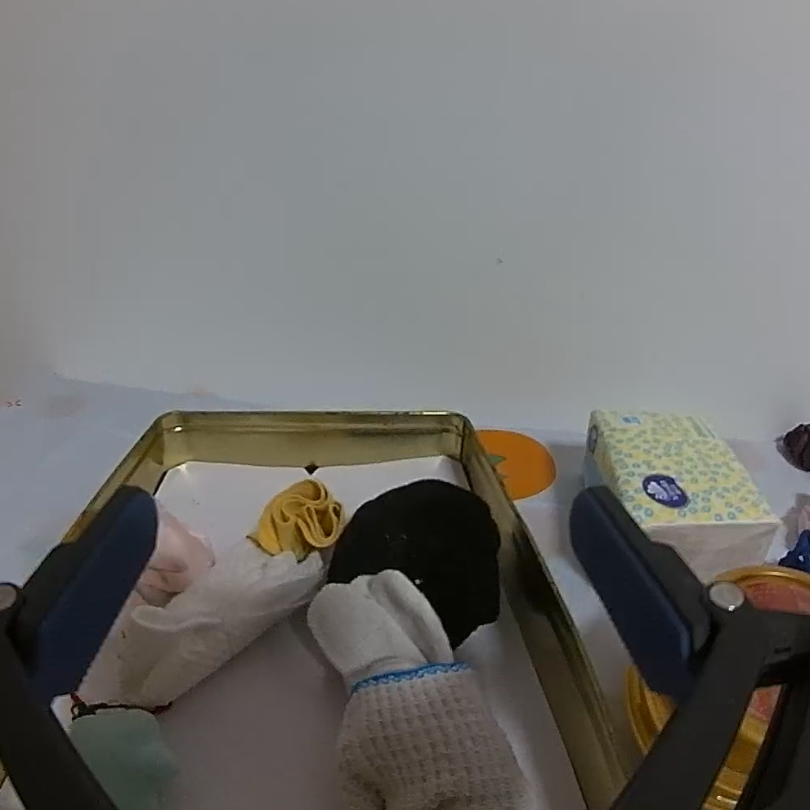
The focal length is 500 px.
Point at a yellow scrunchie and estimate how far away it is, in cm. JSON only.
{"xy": [299, 513], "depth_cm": 20.3}
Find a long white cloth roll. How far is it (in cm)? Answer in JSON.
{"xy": [221, 615], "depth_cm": 16.4}
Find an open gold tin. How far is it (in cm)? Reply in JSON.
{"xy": [311, 440], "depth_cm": 30.6}
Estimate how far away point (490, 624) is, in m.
0.190
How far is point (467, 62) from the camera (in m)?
0.311
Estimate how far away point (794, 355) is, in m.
0.319
